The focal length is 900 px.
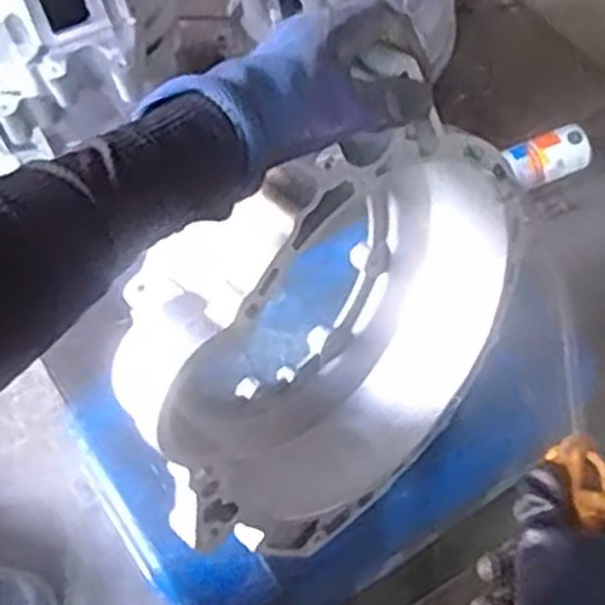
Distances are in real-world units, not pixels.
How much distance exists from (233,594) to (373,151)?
0.42m

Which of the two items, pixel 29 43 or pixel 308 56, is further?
pixel 29 43

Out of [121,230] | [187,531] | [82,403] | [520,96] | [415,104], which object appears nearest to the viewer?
[121,230]

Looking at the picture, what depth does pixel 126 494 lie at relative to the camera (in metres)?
0.80

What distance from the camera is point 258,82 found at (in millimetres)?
487

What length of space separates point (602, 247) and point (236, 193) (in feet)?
2.59

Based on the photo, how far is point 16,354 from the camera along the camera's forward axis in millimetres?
415

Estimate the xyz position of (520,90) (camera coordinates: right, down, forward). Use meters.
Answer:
(0.318, -0.309, 1.318)

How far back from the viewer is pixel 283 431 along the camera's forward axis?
0.78 m

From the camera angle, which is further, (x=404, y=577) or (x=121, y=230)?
(x=404, y=577)

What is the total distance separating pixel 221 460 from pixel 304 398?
228 mm

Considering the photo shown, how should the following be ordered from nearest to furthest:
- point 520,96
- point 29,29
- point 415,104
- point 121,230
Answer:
1. point 121,230
2. point 415,104
3. point 29,29
4. point 520,96

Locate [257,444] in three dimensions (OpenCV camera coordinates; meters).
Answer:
(-0.038, 0.120, 0.755)

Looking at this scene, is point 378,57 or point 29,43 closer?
point 378,57

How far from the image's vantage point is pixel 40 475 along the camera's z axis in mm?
1058

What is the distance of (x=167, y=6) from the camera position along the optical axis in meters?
1.06

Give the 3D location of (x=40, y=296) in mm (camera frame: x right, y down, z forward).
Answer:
(-116, -2, 411)

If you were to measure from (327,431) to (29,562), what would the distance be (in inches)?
16.77

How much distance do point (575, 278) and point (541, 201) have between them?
12.7 centimetres

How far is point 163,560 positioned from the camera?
76.5cm

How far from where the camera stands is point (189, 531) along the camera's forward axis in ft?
1.92

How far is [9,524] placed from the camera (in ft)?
3.36

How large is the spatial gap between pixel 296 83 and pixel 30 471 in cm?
72.5
